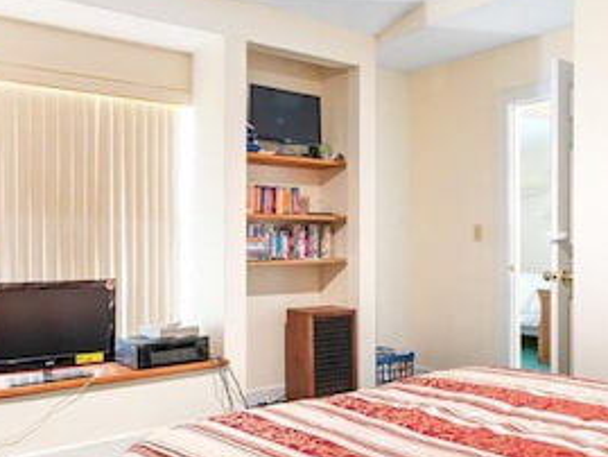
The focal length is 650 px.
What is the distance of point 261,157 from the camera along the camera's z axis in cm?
401

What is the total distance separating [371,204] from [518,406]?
2.65 meters

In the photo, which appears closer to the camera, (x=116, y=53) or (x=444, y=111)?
(x=116, y=53)

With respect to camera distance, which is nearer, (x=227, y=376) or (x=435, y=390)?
(x=435, y=390)

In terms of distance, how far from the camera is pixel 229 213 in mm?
3690

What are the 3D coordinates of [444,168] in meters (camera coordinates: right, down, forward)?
(1.04, -0.45, 5.05)

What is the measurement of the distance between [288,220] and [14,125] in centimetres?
177

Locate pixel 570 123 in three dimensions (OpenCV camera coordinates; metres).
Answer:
(1.44, -0.57, 3.70)

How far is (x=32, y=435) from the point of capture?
3.01m

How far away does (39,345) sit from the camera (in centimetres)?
315

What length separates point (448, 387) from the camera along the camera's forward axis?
2083 mm

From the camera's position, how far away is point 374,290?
4.44m

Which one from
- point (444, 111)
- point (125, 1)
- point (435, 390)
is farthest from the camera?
point (444, 111)

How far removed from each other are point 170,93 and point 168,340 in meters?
1.45

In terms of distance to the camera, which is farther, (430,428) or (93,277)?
(93,277)

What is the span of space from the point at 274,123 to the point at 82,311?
172cm

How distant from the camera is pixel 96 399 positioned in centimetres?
323

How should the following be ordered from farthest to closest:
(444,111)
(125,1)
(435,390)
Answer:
(444,111), (125,1), (435,390)

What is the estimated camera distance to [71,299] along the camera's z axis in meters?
3.28

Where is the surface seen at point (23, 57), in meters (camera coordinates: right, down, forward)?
(-1.46, -0.88, 3.28)

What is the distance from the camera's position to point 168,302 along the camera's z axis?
3.90 meters

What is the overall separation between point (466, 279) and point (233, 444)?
361 centimetres

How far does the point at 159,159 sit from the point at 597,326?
2.55 metres
